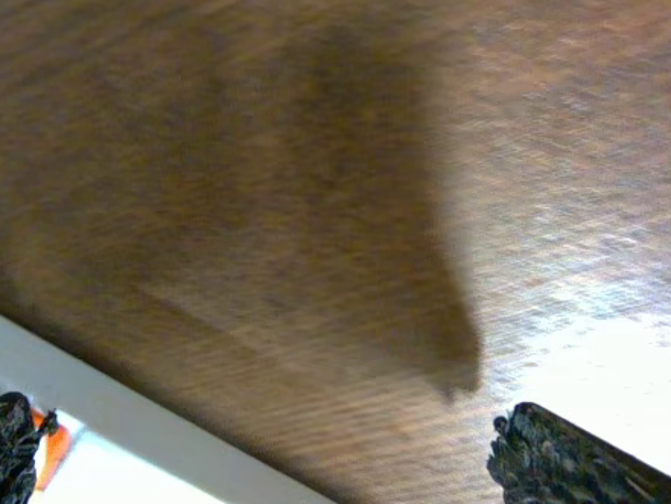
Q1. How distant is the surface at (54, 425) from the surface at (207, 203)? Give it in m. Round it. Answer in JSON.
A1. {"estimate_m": 0.05}

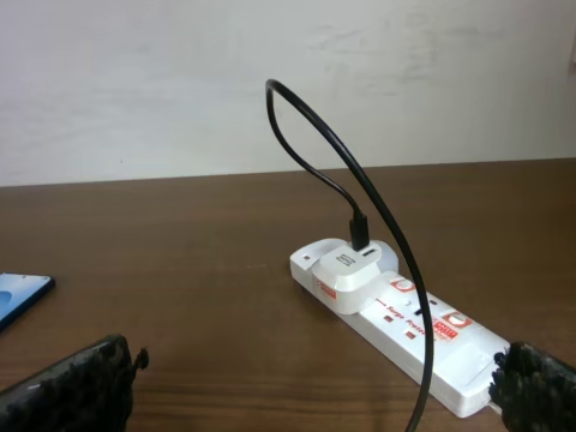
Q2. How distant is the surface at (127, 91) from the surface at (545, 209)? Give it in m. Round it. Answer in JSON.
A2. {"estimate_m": 0.60}

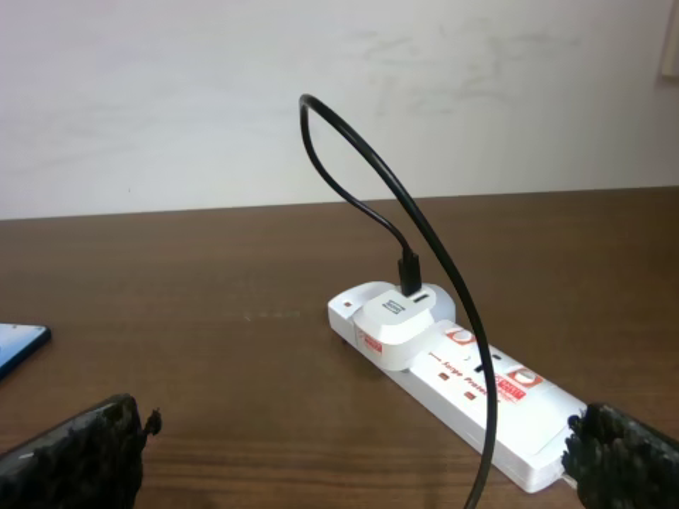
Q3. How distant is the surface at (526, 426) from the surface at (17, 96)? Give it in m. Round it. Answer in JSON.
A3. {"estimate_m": 0.68}

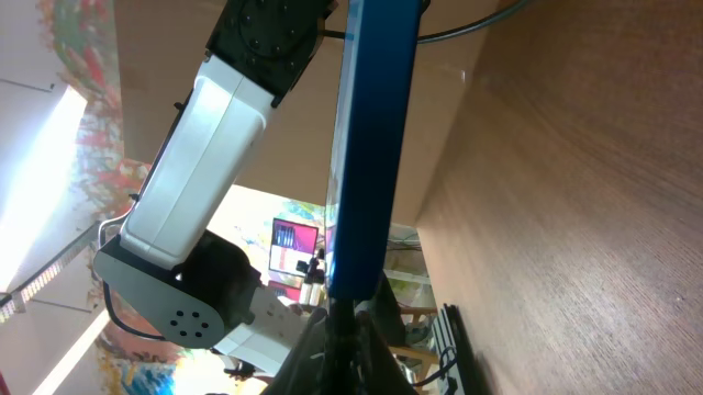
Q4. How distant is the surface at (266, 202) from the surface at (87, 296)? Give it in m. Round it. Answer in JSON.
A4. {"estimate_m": 1.93}

